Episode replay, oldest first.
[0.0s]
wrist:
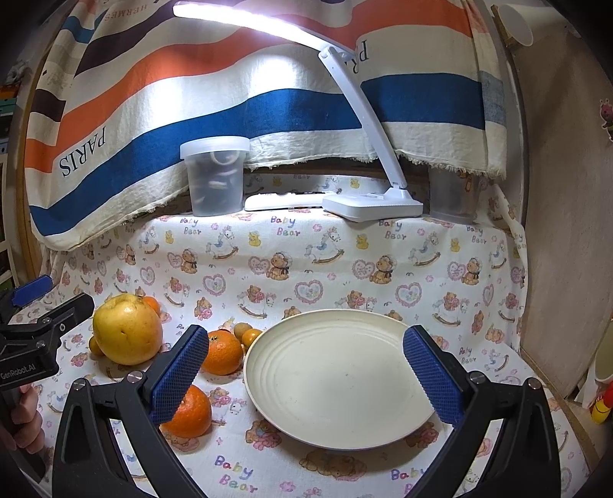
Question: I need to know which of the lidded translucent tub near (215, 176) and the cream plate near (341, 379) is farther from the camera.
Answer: lidded translucent tub

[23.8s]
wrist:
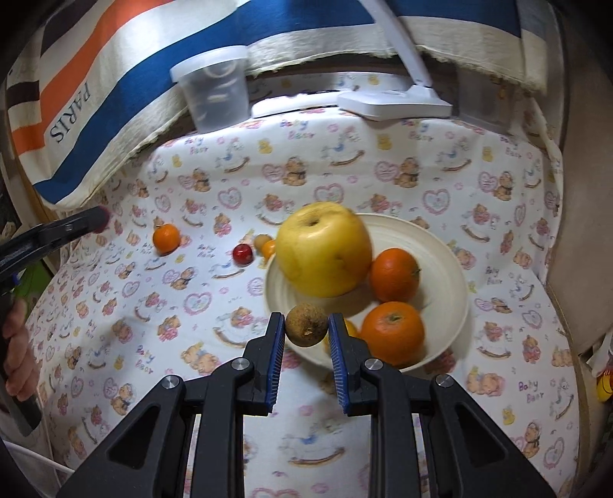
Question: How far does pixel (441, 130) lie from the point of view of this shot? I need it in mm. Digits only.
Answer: 197

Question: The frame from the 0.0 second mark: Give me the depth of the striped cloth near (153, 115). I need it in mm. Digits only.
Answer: 235

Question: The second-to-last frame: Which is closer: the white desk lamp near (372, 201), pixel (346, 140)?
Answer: white desk lamp near (372, 201)

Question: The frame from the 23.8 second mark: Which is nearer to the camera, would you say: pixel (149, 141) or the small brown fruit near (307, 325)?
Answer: small brown fruit near (307, 325)

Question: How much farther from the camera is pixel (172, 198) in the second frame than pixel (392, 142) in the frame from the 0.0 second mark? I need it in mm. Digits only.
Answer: 46

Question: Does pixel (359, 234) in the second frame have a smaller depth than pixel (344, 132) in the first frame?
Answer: Yes

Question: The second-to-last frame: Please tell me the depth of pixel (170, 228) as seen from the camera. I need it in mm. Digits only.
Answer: 293

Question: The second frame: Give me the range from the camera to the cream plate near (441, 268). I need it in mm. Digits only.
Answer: 219

